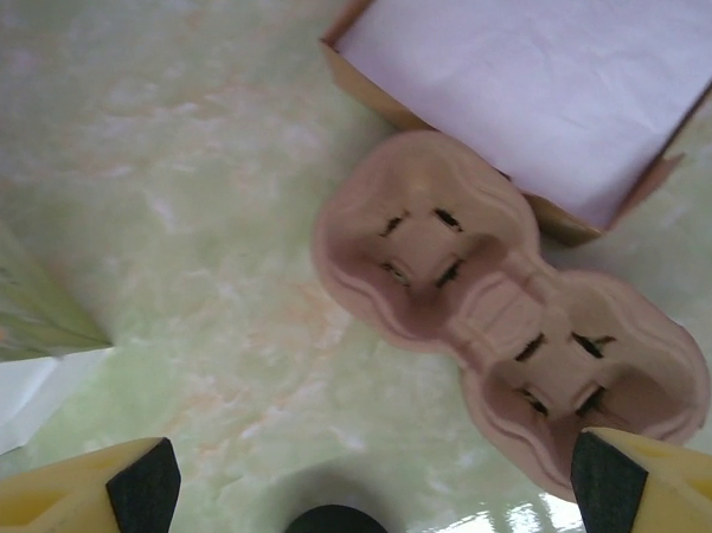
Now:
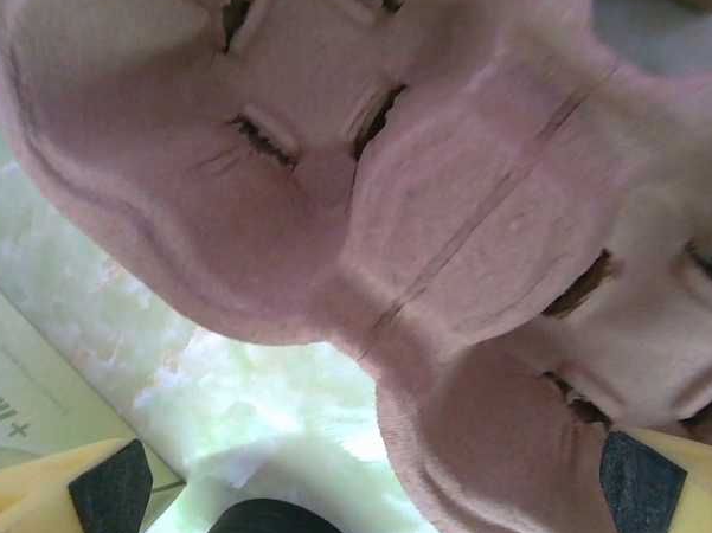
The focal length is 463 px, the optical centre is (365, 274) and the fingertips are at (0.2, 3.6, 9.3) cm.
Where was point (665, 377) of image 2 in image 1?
[567, 389]
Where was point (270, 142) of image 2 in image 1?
[401, 275]
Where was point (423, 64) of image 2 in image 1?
[471, 253]
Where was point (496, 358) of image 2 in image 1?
[498, 378]
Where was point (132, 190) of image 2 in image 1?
[368, 286]
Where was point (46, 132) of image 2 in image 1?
[334, 260]
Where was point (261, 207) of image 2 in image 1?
[405, 301]
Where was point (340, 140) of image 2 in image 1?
[433, 278]
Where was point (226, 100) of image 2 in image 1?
[382, 255]
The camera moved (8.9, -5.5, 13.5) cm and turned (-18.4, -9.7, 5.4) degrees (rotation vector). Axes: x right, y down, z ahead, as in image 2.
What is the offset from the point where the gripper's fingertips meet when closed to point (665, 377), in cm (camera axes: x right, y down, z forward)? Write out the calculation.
Match in image 1: (567, 389)
Lens distortion: small
Without the rotation = (567, 389) rotated by (18.4, 9.7, -5.4) degrees = (667, 217)
Shift in y = 217 - 377 = -160 px
Pixels from centre = 217 - 274 = -57 px
Depth = (focal length * move down - pixels from centre * move ahead) / shift = (463 * (-5.5) - (-57) * 13.5) / (-160) = (-2546.5 - (-769.5)) / (-160) = -1777 / (-160) = 11.1 cm
Right of the camera = (x - centre x) * depth / focal length = (665 - 365) * 11.1 / 463 = 7.2 cm
Down from the camera = (y - centre y) * depth / focal length = (377 - 274) * 11.1 / 463 = 2.5 cm
From the fingertips = (right, down, depth) - fingertips = (7.2, 2.5, 11.1) - (0.2, 3.6, 9.3) = (7.0, -1.1, 1.8) cm
Between the fingers? no
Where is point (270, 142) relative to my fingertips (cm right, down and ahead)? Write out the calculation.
Match in image 1: (401, 275)
Lens distortion: small
Without the rotation = (401, 275) rotated by (18.4, 9.7, -5.4) degrees = (479, 111)
Shift in x = 479 - 270 = 209 px
Pixels from centre = 479 - 365 = 114 px
Depth = (focal length * move right - pixels from centre * move ahead) / shift = (463 * 8.9 - 114 * 13.5) / 209 = (4120.7 - 1539) / 209 = 2581.7 / 209 = 12.4 cm
Right of the camera = (x - centre x) * depth / focal length = (270 - 365) * 12.4 / 463 = -2.5 cm
Down from the camera = (y - centre y) * depth / focal length = (142 - 274) * 12.4 / 463 = -3.5 cm
From the fingertips = (right, down, depth) - fingertips = (-2.5, -3.5, 12.4) - (0.2, 3.6, 9.3) = (-2.7, -7.1, 3.1) cm
Between the fingers? no
